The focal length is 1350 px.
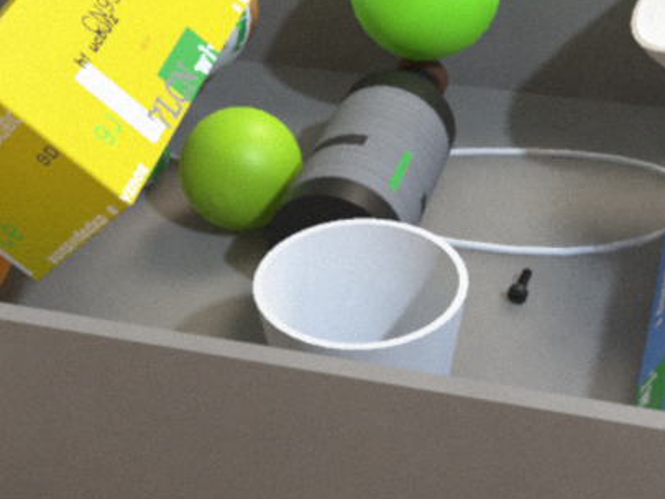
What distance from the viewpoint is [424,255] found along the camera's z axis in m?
0.537

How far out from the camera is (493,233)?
2.198 ft

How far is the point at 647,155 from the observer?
72.3cm

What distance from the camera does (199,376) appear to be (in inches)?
16.95

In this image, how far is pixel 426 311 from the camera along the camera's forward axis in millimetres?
546

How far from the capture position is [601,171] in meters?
0.712

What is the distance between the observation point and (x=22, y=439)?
47.5 cm
